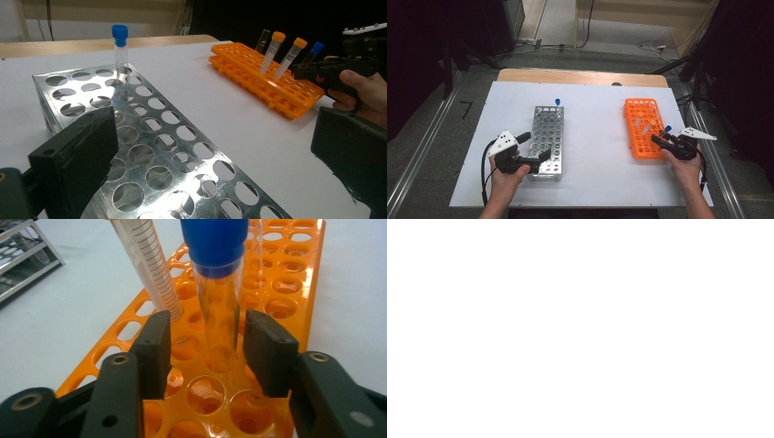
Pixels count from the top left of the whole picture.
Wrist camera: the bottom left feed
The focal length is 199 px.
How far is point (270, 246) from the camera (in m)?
0.168
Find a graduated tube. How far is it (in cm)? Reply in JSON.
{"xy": [150, 269], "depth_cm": 9.9}
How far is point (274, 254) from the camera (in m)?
0.158
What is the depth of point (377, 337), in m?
0.151
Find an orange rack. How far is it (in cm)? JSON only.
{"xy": [282, 287], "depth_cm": 13.8}
